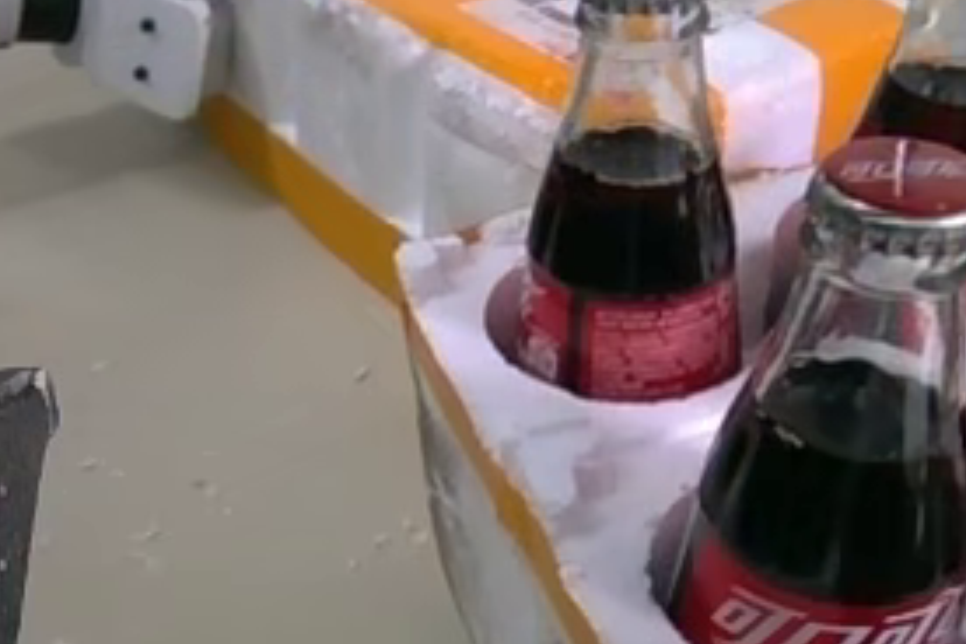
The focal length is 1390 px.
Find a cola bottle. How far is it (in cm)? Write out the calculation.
Location: (628, 285)
Opposite edges: (547, 169), (719, 169)
Apparent size = 719 - 547 = 172 px
Real size ≈ 3.7 cm
Distance = focal length · real size / apparent size = 1390 · 3.7 / 172 = 29.9 cm
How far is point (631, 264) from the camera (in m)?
0.30
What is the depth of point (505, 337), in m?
0.34
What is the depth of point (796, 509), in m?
0.23
